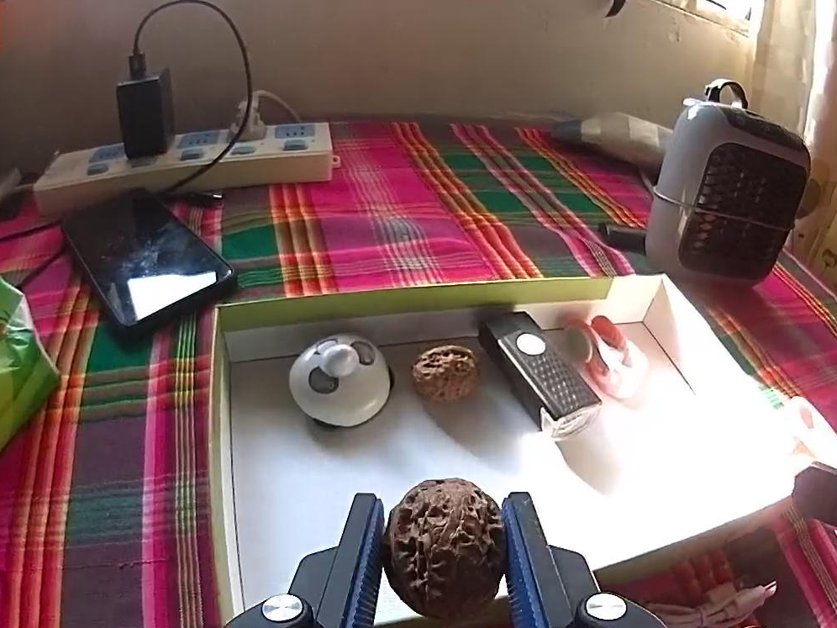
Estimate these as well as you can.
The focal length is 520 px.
What's the straight distance from the black phone at 149,269 over to the cloth at 84,539? I need it in mm. No need to be exact. About 164 mm, straight-line.
which is nearer, the cloth at 84,539 or the black phone The cloth is nearer the lens.
The white round gadget at 340,376 width? I need it in mm. No need to be exact. Maybe 42 mm.
Quick one: depth of the white round gadget at 340,376? I need it in mm. No need to be exact. It's about 211 mm away.
